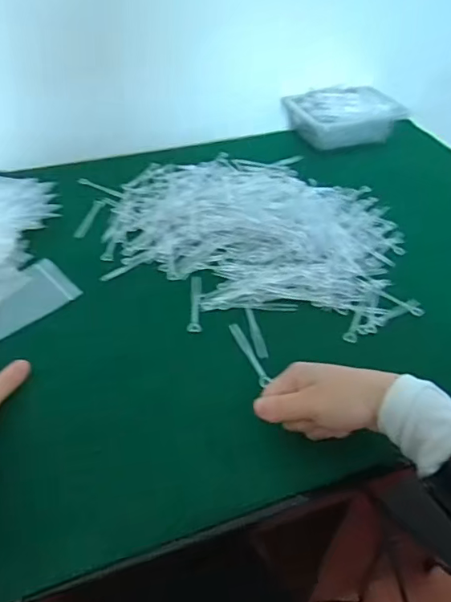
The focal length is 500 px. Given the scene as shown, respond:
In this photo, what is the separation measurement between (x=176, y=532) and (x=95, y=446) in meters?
0.12

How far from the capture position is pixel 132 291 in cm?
56.8

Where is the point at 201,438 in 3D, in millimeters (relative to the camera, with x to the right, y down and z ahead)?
(-24, 142, 515)

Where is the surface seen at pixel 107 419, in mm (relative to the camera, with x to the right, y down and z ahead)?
(-121, 121, 514)

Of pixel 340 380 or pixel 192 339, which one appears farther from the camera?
pixel 192 339

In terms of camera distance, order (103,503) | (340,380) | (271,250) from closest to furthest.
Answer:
(340,380) < (103,503) < (271,250)

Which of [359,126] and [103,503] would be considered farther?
[359,126]

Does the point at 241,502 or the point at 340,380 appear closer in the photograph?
the point at 340,380

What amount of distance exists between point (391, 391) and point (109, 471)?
0.950 feet

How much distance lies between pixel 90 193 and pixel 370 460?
1.655ft

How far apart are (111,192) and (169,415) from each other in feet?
1.14

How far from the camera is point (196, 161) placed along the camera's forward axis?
76.7cm

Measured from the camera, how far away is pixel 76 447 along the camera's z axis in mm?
498

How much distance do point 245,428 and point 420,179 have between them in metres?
0.54

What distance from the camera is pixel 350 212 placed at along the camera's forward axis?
66.2 cm

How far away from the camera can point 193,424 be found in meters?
0.52

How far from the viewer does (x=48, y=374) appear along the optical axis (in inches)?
19.90

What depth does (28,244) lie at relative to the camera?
608mm

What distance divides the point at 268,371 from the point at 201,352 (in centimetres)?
8.1

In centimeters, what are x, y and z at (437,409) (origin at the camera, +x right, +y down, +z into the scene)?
(15.3, 7.9, 36.1)

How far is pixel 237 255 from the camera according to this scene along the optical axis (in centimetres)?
60.9

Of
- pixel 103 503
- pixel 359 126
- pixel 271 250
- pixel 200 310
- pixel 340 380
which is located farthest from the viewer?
pixel 359 126

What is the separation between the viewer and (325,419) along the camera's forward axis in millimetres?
388
